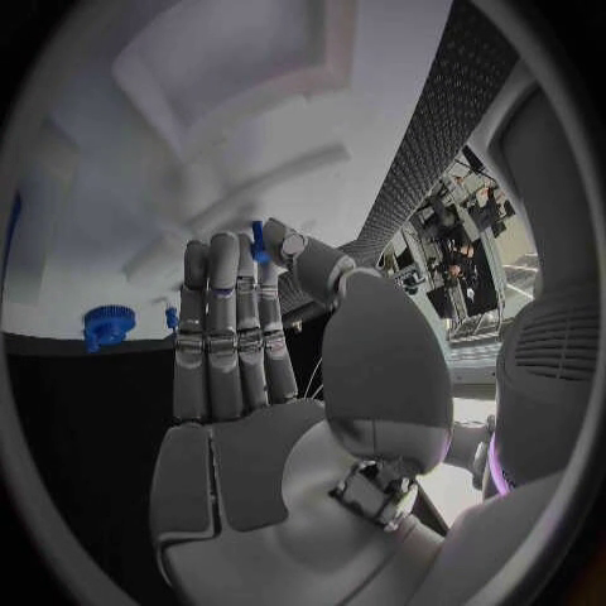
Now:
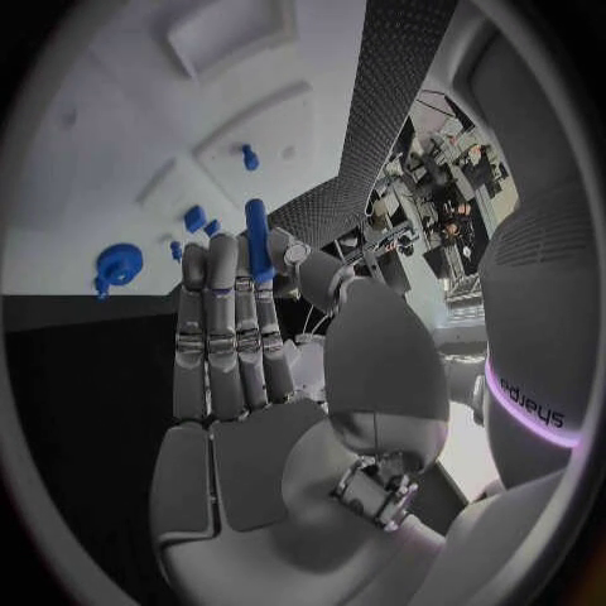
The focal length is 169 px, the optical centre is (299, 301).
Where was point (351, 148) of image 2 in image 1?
[375, 213]
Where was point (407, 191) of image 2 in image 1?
[413, 230]
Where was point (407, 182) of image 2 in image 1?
[413, 222]
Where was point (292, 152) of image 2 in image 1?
[311, 225]
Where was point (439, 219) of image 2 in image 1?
[445, 260]
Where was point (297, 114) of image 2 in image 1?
[325, 185]
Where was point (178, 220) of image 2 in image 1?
[173, 289]
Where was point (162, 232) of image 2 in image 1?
[156, 296]
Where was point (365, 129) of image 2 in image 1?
[394, 195]
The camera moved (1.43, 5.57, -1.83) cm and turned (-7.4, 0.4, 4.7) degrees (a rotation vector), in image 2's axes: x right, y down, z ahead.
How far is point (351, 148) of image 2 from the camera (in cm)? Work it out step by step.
Match in image 1: (375, 213)
Lens distortion: too large to triangulate
Estimated depth ≈ 20.7 cm
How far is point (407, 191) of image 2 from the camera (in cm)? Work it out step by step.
Match in image 1: (413, 230)
Lens distortion: too large to triangulate
Estimated depth ≈ 205.1 cm
